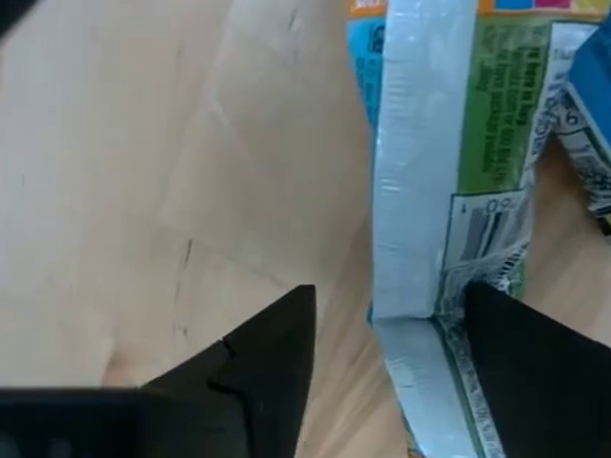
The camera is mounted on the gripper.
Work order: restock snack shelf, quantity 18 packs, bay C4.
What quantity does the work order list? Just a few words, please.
18 packs
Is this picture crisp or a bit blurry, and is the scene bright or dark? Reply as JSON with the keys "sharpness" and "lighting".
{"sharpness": "a bit blurry", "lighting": "bright"}
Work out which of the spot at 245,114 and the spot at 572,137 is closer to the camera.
spot at 572,137
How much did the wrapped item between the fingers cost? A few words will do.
Can't tell from the photo.
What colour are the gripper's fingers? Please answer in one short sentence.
The gripper's fingers are black.
